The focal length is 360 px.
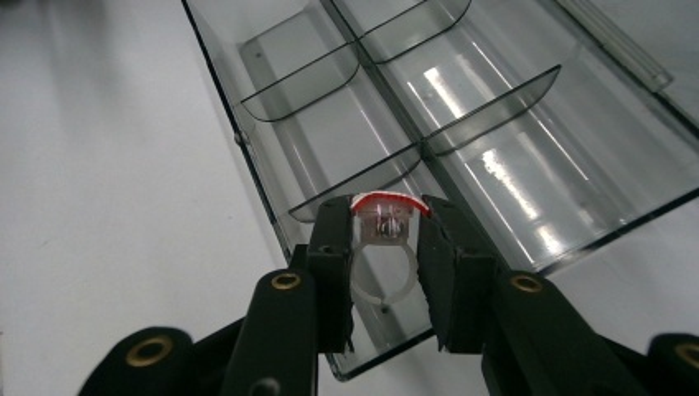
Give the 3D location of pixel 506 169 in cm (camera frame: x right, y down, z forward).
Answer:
(6.7, -1.2, 15.2)

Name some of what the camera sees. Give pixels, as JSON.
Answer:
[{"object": "small toy ring", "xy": [383, 240]}]

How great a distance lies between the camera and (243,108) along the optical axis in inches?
6.45

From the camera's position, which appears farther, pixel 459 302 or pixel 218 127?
pixel 218 127

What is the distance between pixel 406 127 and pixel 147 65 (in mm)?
169

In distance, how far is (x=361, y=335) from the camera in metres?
0.14

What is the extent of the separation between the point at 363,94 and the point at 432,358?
4.79 inches

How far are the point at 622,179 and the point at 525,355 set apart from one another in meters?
0.12

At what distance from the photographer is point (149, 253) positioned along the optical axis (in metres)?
0.18

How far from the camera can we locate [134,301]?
0.559 feet

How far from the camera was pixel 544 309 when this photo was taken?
0.06 m

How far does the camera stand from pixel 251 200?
0.17 metres

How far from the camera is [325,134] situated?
0.17m

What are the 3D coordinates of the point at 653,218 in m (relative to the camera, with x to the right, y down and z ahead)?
(0.082, 0.006, 0.096)

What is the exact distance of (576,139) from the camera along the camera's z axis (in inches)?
5.88

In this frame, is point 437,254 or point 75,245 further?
point 75,245

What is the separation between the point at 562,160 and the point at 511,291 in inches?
4.20

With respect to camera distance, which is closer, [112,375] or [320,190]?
[112,375]
